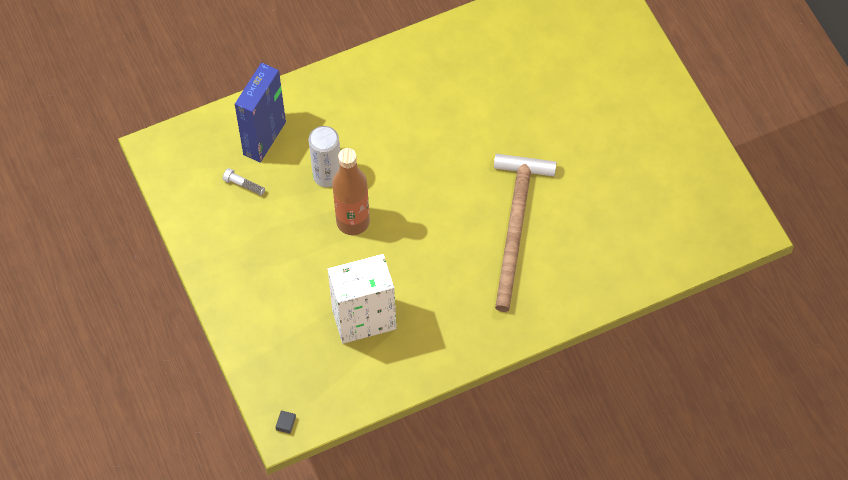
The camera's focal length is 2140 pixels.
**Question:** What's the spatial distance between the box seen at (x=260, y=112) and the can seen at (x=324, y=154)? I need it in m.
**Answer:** 0.14

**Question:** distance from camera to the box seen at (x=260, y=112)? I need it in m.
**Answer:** 3.74

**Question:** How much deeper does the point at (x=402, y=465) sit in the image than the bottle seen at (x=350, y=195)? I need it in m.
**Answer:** 0.88

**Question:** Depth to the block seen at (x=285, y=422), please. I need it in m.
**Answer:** 3.61

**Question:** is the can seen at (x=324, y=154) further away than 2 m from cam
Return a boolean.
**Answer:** True

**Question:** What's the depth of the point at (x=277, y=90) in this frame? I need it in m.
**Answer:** 3.78

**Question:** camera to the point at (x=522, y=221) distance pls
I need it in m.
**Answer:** 3.78

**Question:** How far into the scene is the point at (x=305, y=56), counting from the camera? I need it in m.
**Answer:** 5.03

